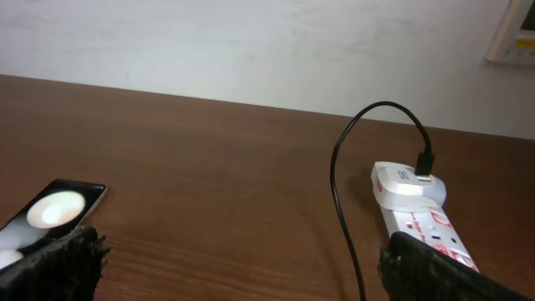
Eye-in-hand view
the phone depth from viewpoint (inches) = 13
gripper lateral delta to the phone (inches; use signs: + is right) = -8
